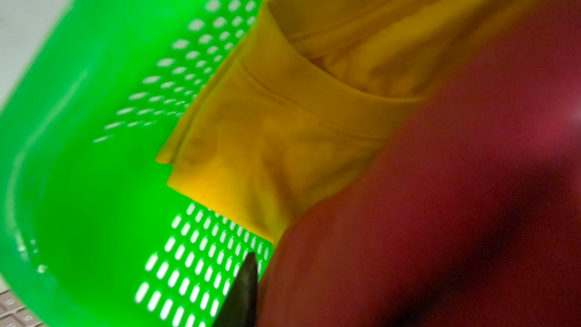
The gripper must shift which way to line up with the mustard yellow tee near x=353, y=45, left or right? right
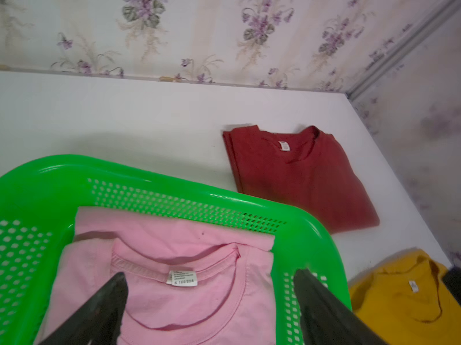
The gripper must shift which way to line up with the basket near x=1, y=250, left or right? left
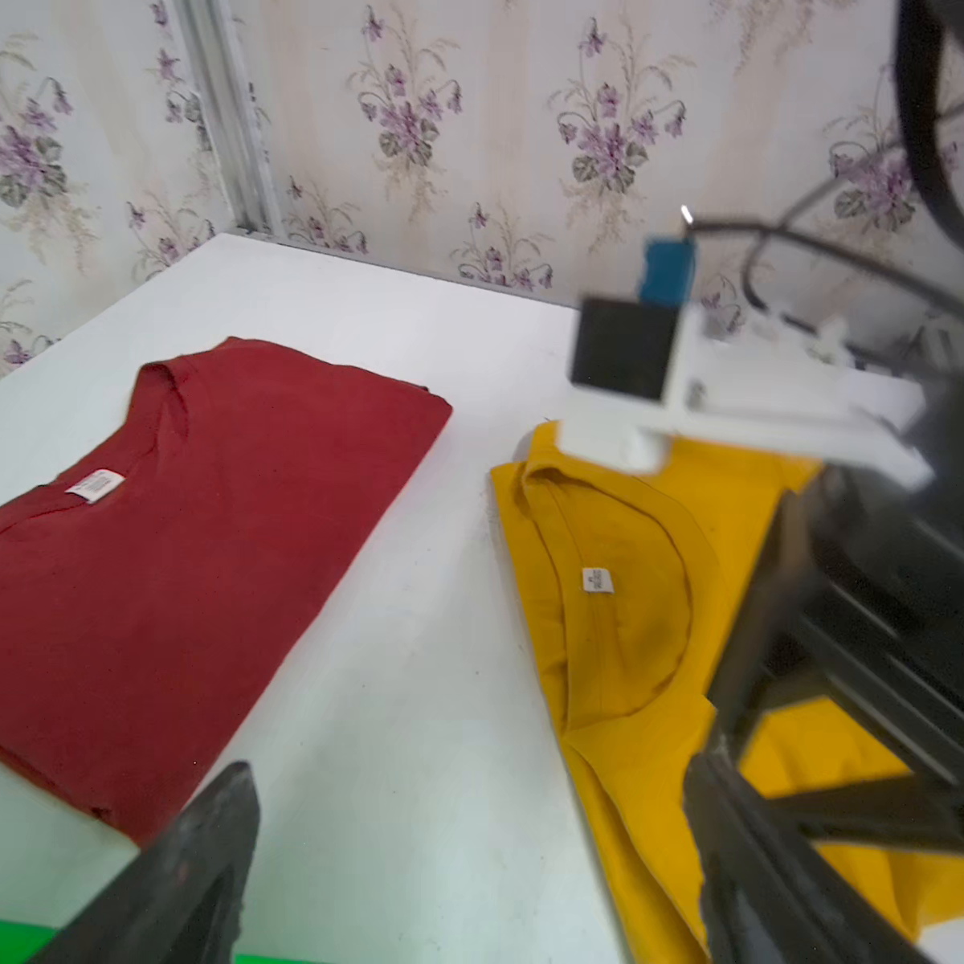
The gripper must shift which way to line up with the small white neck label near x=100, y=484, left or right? left
